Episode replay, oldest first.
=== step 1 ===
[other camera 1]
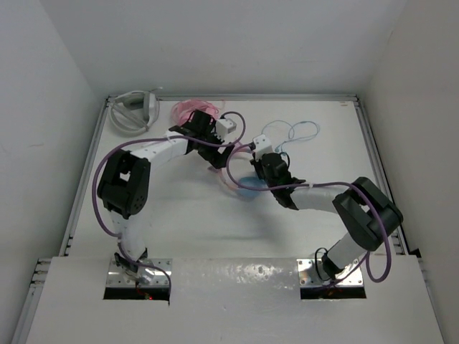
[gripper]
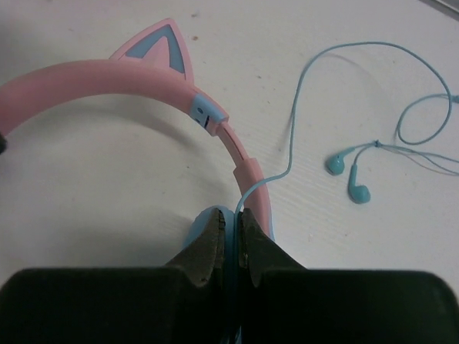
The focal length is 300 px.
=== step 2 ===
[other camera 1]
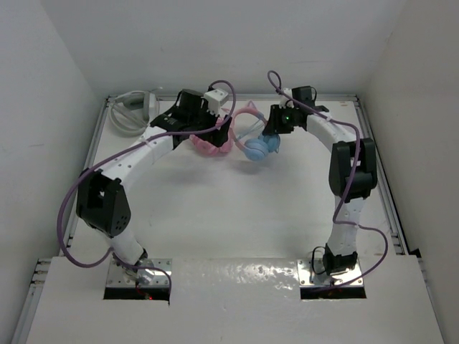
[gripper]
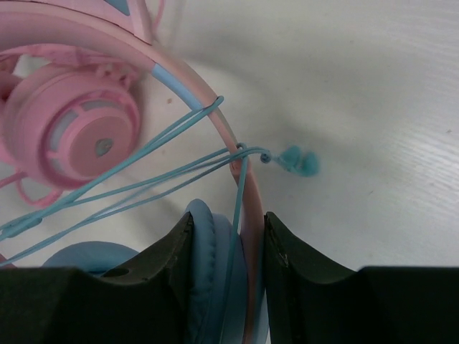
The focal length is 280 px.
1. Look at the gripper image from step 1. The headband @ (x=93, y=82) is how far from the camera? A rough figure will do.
0.18m
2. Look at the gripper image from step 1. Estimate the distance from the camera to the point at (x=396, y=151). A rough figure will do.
0.29m
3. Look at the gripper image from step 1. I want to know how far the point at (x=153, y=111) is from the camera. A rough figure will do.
0.25m
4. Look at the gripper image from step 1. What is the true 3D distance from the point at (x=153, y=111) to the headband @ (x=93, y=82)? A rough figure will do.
0.07m
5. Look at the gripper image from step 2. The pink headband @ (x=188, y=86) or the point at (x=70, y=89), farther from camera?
The point at (x=70, y=89)
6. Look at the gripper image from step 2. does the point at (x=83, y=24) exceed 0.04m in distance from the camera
Yep
